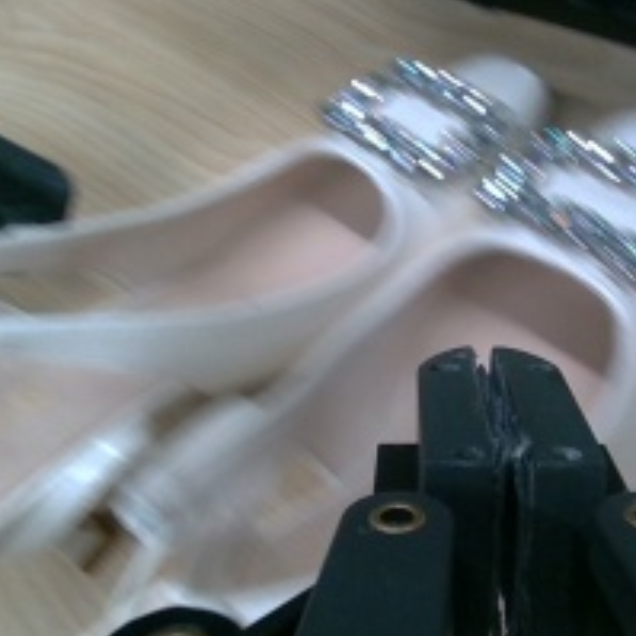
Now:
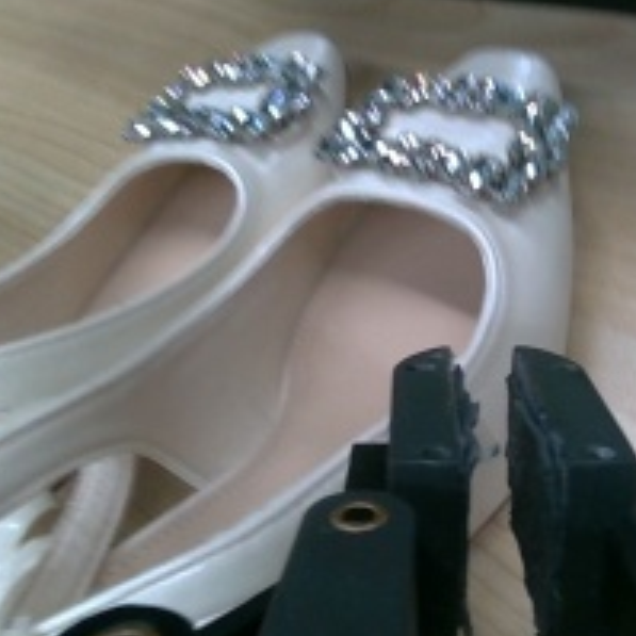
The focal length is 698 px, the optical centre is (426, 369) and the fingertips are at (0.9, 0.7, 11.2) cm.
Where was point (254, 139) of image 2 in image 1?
[416, 160]
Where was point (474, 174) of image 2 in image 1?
[624, 251]
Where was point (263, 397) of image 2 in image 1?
[385, 410]
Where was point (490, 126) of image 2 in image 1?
out of view
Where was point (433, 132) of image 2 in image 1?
[590, 200]
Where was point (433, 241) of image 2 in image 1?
[570, 301]
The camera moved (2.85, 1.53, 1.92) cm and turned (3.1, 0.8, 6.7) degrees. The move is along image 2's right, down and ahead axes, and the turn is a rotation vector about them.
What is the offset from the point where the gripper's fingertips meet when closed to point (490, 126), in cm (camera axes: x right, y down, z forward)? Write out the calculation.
In image 1: out of view, so can't triangulate
Depth by eye ≈ 16.0 cm
Right of the camera = (x − centre x) × depth ÷ focal length = (490 − 426) × 16.0 ÷ 698 = 1.5 cm
Down from the camera = (y − centre y) × depth ÷ focal length = (126 − 369) × 16.0 ÷ 698 = -5.6 cm
Offset = (right, down, depth) − fingertips = (1.5, -5.6, 16.0) − (0.9, 0.7, 11.2) = (0.6, -6.3, 4.8) cm
Would the fingertips close on that exact spot? no
